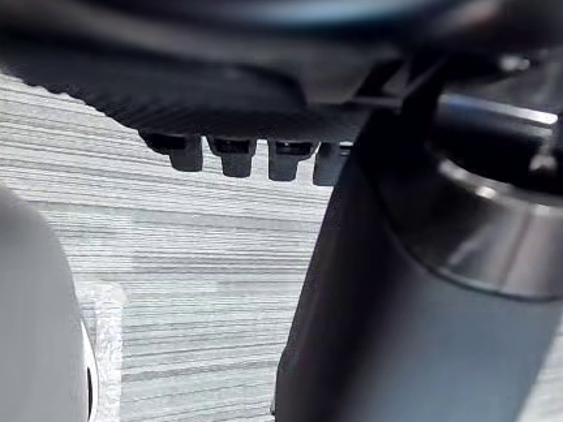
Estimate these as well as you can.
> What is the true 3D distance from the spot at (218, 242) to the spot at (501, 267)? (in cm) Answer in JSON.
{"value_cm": 56.7}
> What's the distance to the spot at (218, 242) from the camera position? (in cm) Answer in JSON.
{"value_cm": 60.2}
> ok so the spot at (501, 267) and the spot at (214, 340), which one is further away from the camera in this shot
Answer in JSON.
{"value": "spot at (214, 340)"}
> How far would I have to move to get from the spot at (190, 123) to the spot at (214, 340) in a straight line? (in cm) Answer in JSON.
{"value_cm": 54.8}
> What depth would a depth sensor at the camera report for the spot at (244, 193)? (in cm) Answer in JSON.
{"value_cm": 64.1}
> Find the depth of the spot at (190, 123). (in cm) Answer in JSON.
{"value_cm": 7.2}
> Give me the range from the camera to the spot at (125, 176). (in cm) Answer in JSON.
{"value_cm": 55.5}
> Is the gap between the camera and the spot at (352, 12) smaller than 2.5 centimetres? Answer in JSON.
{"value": false}
